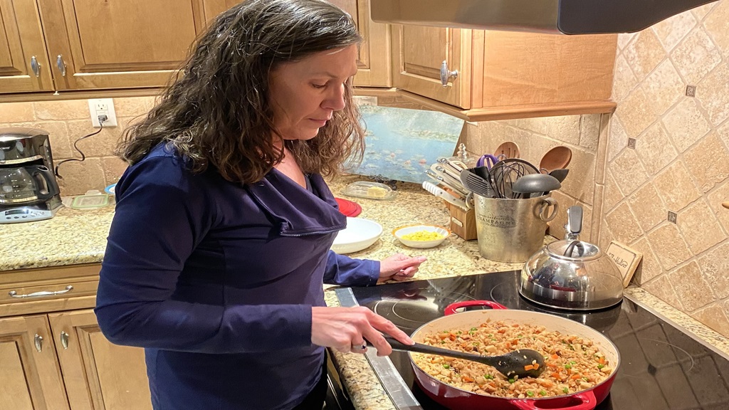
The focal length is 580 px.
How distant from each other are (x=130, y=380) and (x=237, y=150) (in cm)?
142

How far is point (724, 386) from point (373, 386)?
59 centimetres

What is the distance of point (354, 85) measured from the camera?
1.92 meters

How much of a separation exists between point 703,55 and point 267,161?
33.5 inches

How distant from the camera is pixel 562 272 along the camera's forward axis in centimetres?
125

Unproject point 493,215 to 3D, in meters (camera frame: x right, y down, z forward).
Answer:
(0.33, 0.03, 1.47)

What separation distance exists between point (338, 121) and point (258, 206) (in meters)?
0.34

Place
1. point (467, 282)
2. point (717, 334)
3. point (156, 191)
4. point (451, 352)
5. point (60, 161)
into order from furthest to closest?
point (60, 161) > point (467, 282) > point (717, 334) > point (451, 352) > point (156, 191)

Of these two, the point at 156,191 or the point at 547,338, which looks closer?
the point at 156,191

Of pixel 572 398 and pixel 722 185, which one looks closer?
pixel 572 398

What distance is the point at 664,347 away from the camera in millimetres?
1109

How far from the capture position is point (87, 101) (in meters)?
2.25

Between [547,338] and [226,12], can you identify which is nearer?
[226,12]

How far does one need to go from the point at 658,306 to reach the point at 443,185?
0.67 metres

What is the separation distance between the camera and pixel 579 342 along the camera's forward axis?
3.63ft

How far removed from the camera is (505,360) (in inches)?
39.5

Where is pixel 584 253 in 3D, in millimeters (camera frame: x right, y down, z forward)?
(473, 105, 1239)

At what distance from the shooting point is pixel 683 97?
1.16 meters

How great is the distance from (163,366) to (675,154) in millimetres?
1094

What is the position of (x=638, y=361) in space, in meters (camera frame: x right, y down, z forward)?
(0.50, 0.29, 1.06)

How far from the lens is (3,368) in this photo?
6.07ft

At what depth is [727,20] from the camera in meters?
1.04

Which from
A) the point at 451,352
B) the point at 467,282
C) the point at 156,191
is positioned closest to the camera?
the point at 156,191
